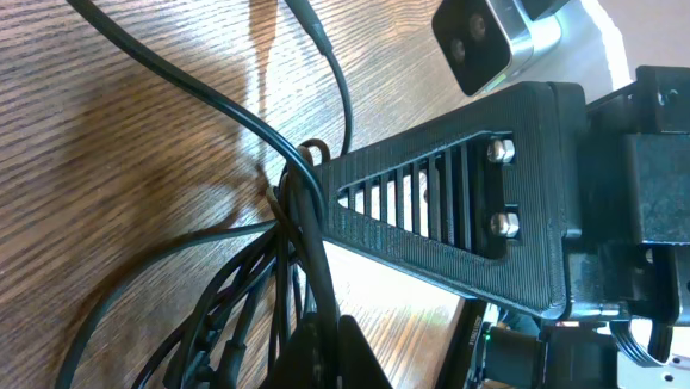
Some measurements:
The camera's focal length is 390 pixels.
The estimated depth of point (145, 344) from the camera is 13.9 cm.
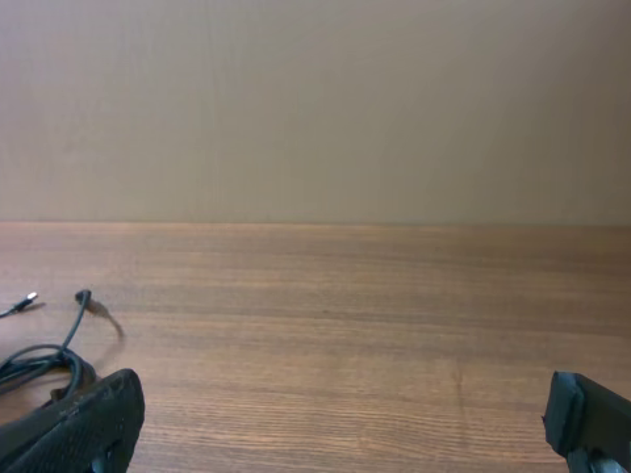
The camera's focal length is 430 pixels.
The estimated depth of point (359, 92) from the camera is 55.4 cm.
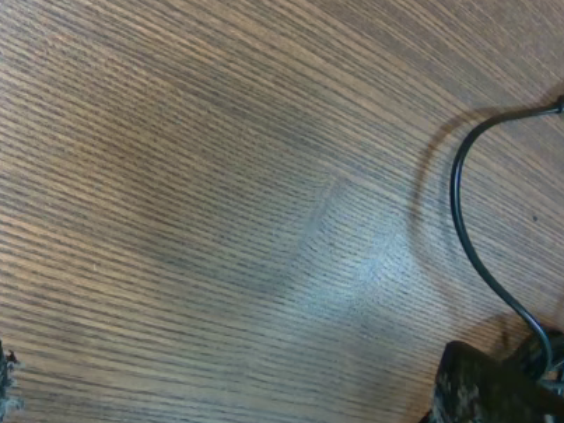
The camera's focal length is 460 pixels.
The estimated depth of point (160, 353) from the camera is 15.0 cm.
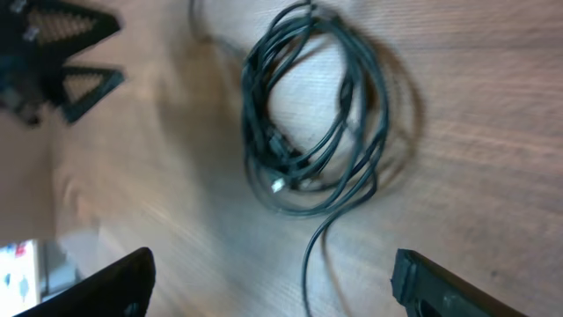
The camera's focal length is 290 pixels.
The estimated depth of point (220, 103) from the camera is 26.8 cm.
